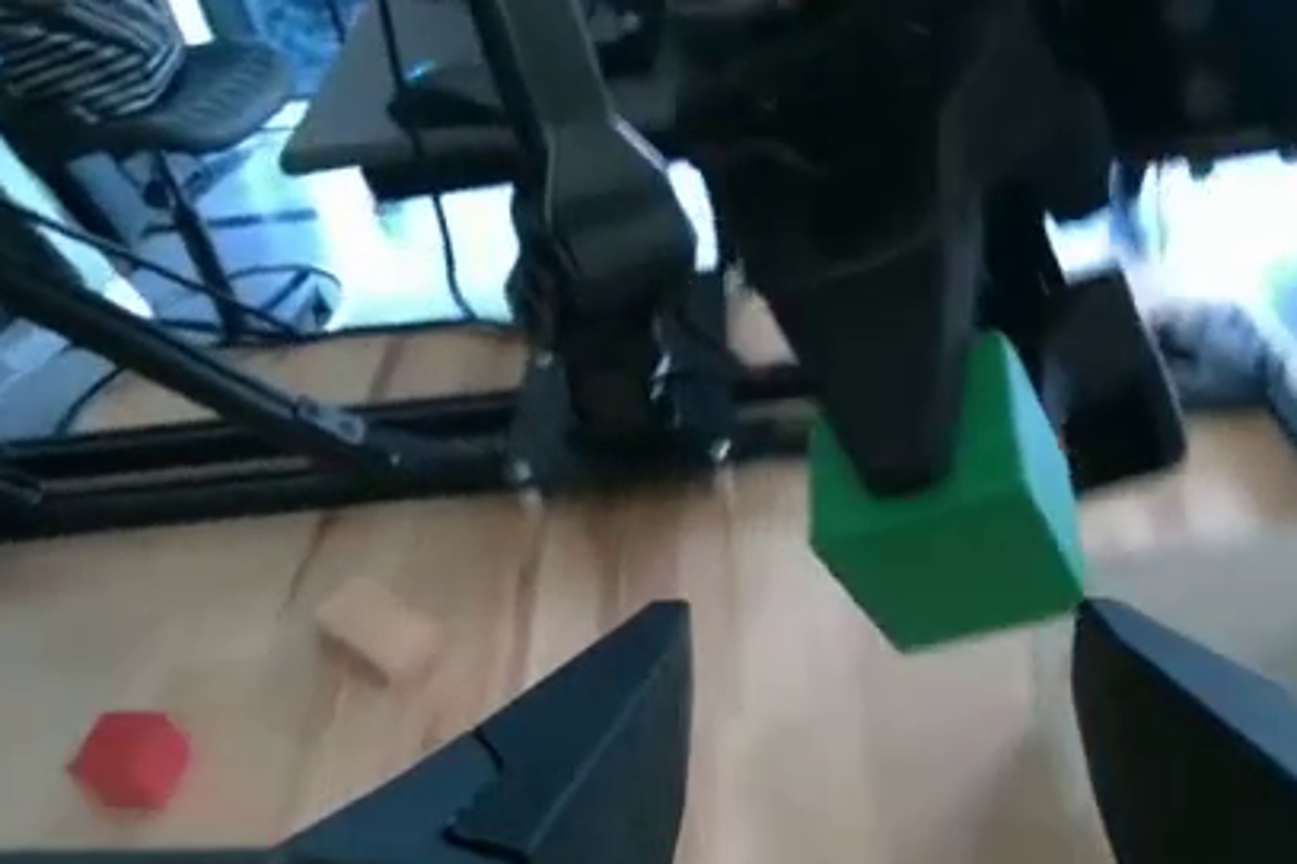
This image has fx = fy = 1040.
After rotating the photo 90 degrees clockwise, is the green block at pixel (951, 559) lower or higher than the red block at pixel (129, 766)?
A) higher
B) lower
B)
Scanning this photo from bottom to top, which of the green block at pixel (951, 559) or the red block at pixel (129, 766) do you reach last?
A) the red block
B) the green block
B)
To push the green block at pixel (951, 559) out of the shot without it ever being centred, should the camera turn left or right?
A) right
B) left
B)
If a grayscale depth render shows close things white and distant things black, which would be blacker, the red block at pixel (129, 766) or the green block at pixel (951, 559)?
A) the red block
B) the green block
A)
